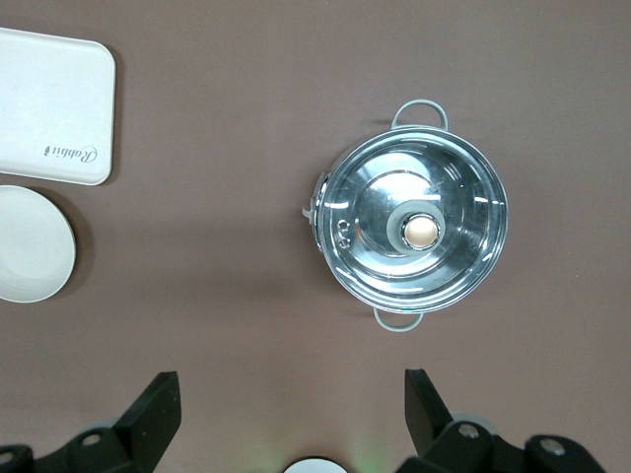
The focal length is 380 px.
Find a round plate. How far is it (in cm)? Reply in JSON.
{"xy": [30, 247], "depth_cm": 64.5}
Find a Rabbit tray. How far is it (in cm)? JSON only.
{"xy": [49, 109], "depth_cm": 60.3}
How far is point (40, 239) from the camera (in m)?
0.641
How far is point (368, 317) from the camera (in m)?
0.651
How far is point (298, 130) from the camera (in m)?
0.599
